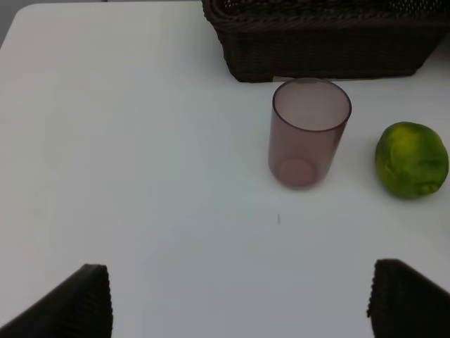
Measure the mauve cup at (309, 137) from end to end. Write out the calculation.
Physical span ≈ 10.6 cm
Opposite edges: (305, 187), (314, 78)
Apparent span = √((314 − 305)² + (187 − 78)²) = 109 px
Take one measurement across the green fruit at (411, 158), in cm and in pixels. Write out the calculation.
Physical span ≈ 7.6 cm
Opposite edges: (411, 122), (411, 198)
Apparent span = 198 − 122 = 76 px
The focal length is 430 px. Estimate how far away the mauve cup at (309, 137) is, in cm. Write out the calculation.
Depth = focal length × physical span / apparent span = 430 × 10.6 / 109 = 41.8 cm
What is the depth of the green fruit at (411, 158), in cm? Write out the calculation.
Depth = focal length × physical span / apparent span = 430 × 7.6 / 76 = 43.0 cm
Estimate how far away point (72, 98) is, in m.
0.513
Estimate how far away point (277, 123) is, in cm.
37.5
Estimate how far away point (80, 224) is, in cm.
41.0
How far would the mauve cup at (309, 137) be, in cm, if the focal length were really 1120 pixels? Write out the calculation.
Depth = focal length × physical span / apparent span = 1120 × 10.6 / 109 = 108.9 cm
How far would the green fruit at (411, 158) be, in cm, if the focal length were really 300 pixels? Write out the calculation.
Depth = focal length × physical span / apparent span = 300 × 7.6 / 76 = 30.0 cm
